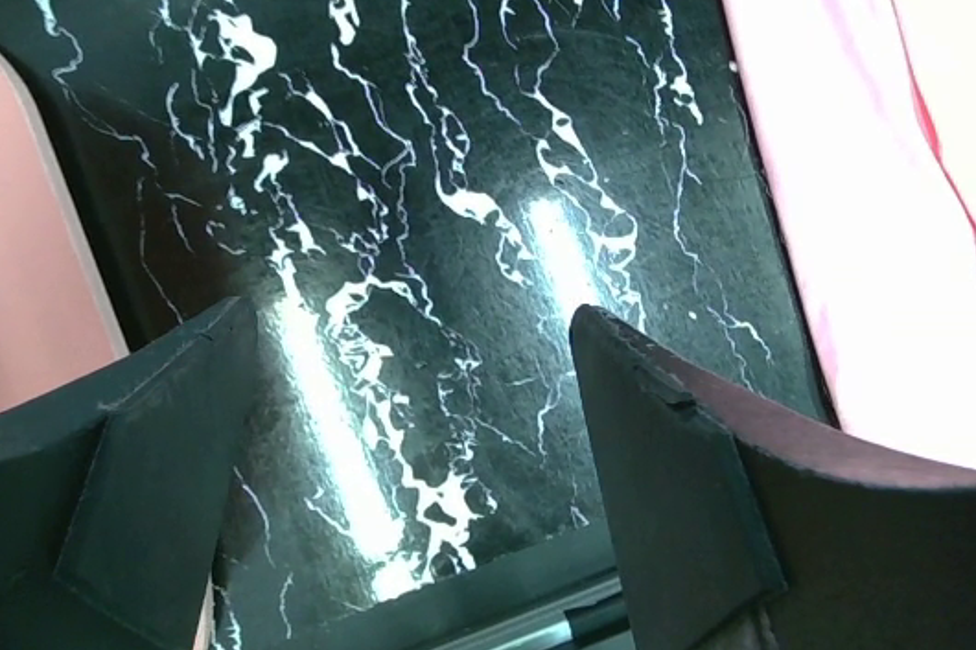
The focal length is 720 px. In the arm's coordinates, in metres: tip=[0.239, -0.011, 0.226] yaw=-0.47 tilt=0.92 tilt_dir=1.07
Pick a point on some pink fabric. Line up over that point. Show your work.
Pink fabric: at (875, 227)
Spot straight below the gripper: (400, 292)
Offset right in the picture ≈ 0.247 m
Offset up in the picture ≈ 0.036 m
Picture right, in the arm's axes = (cos(yaw), sin(yaw)) = (cos(-0.47), sin(-0.47)) = (0.892, -0.453)
Picture up, in the arm's axes = (-sin(yaw), cos(yaw)) = (0.453, 0.892)
Move = offset right · picture right + offset up · picture up = 0.247 · (0.892, -0.453) + 0.036 · (0.453, 0.892) = (0.237, -0.080) m
Target = tip + move = (0.239, -0.011) + (0.237, -0.080) = (0.476, -0.091) m
Length of the move = √(0.237² + (-0.080)²) = 0.250 m
Lined up already (within 0.02 m)? 0.250 ≥ 0.02, so no
